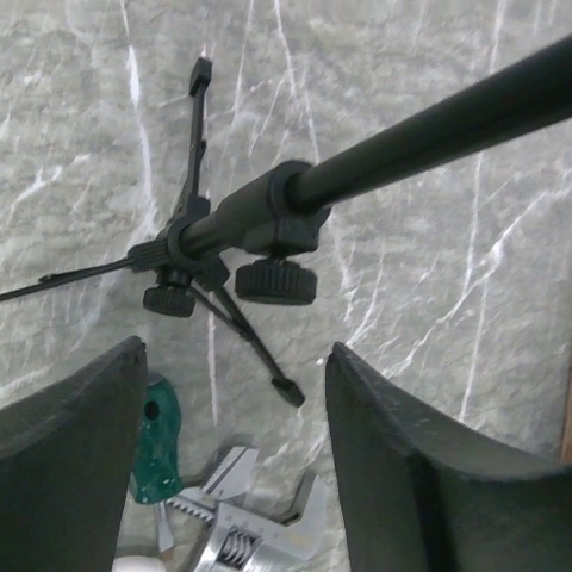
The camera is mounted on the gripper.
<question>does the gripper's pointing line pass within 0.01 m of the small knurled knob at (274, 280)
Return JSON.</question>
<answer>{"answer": false}</answer>
